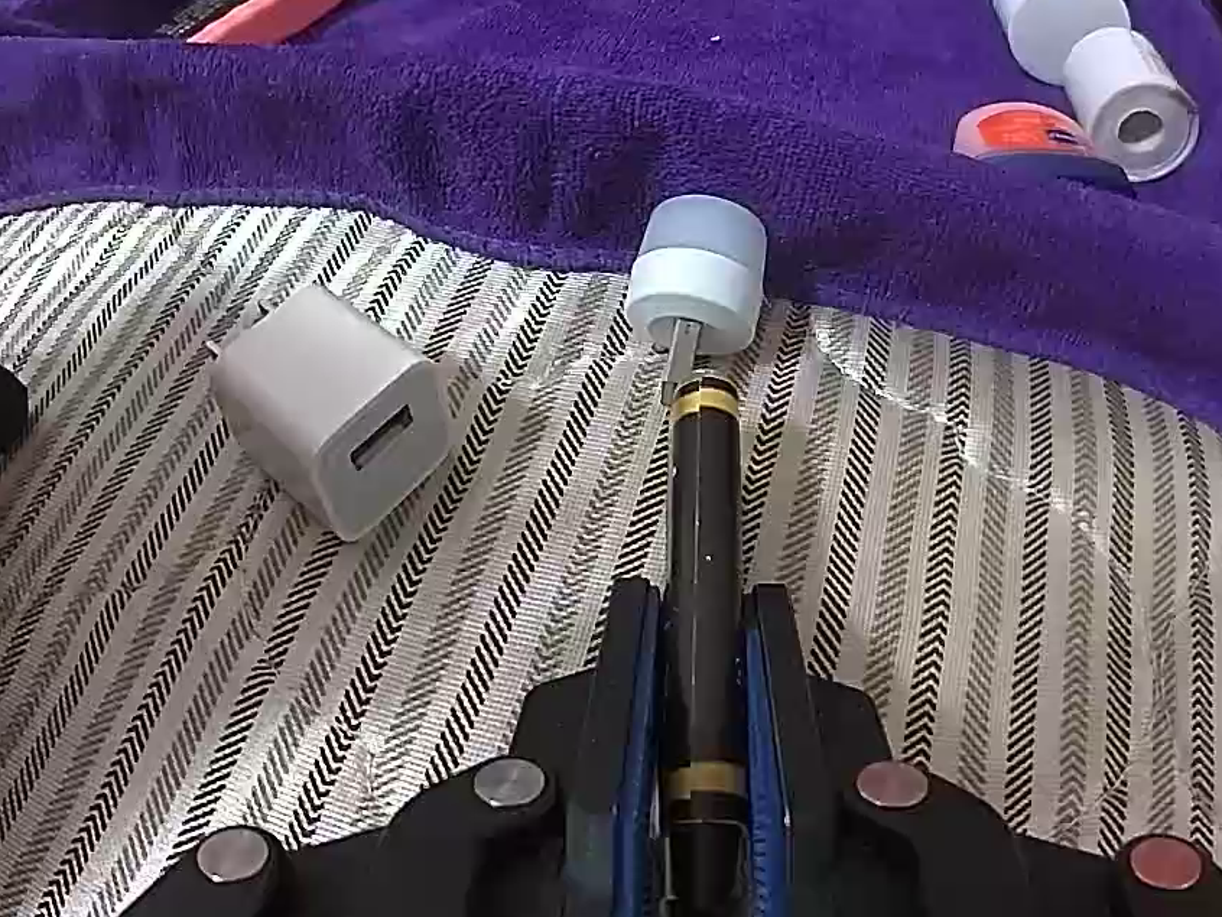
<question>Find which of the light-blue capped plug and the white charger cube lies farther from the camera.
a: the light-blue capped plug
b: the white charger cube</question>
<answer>a: the light-blue capped plug</answer>
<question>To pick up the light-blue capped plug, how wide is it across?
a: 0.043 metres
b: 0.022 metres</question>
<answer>b: 0.022 metres</answer>
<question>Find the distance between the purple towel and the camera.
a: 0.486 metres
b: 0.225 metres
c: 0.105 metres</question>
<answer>b: 0.225 metres</answer>
